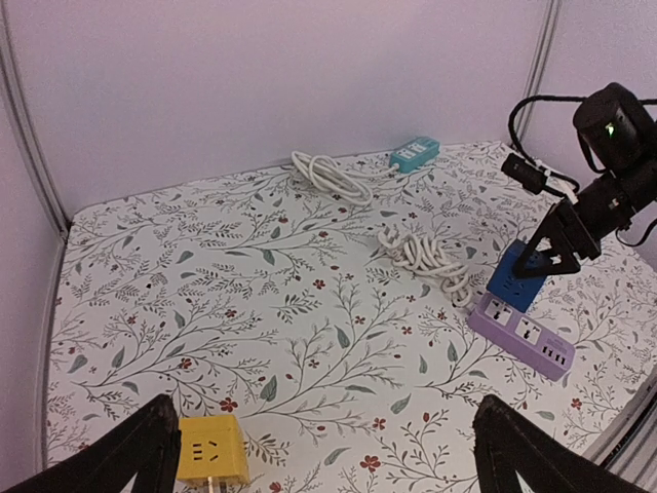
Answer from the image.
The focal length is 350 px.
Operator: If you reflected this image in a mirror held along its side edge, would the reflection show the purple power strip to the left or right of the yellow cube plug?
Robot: Left
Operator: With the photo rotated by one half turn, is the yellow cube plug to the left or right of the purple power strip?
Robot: Right
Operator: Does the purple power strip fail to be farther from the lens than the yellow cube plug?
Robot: No
